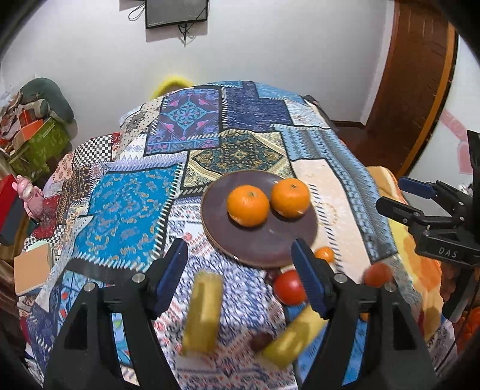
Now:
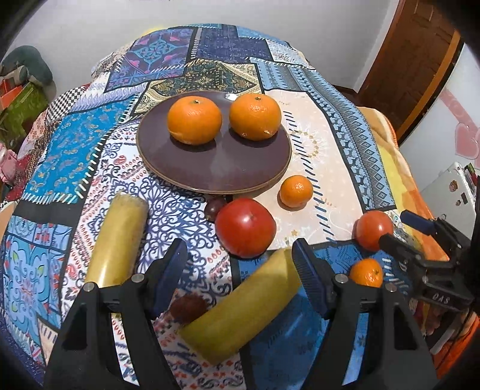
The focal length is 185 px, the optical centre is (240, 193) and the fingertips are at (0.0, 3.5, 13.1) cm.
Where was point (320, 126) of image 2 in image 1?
[338, 195]
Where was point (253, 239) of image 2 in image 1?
[299, 295]
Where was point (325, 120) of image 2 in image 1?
[341, 189]
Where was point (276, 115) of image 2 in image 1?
[307, 198]
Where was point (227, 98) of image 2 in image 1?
[267, 180]
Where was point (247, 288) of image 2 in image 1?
[296, 323]
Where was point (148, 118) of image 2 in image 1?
[208, 201]
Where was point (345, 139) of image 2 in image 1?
[358, 205]
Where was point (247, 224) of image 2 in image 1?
[296, 287]
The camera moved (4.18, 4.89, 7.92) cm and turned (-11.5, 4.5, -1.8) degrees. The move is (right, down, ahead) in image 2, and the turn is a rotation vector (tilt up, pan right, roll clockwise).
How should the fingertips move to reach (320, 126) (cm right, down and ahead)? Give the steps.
Match in image 1: (338, 195)
Lens distortion: too large to triangulate
Estimated depth ≈ 25.9 cm
Right of the camera ≈ 12.6 cm
Down from the camera ≈ -10.7 cm
From the fingertips = (right, down, depth) - fingertips = (12.6, -10.7, 25.9) - (0.0, 3.5, 13.1) = (12.6, -14.2, 12.8) cm
Between the fingers? no
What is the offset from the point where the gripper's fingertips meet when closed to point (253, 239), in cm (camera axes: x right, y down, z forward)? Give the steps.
Match in image 1: (299, 295)
Lens distortion: too large to triangulate
Estimated depth ≈ 13.1 cm
Right of the camera = (x - centre x) * depth / focal length = (253 - 240) * 13.1 / 185 = 0.9 cm
Down from the camera = (y - centre y) * depth / focal length = (239 - 193) * 13.1 / 185 = 3.3 cm
From the fingertips = (right, down, depth) - fingertips = (0.9, 3.3, 13.1) - (0.0, 3.5, 13.1) = (0.9, -0.2, 0.0) cm
Between the fingers? yes
